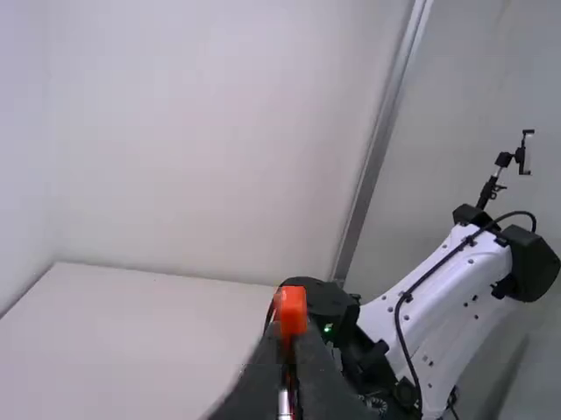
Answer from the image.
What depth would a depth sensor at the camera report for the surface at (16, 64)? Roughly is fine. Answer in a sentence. In camera coordinates, the surface at (16, 64) has a depth of 66 cm.
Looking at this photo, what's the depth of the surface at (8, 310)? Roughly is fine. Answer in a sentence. By my estimate, the surface at (8, 310) is 73 cm from the camera.
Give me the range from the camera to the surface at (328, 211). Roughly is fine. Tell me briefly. The depth at the surface at (328, 211) is 97 cm.
